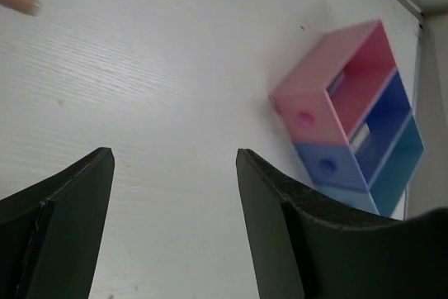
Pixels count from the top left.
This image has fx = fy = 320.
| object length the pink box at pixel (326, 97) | 19 centimetres. |
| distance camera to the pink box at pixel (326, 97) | 33 centimetres. |
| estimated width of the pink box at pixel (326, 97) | 10 centimetres. |
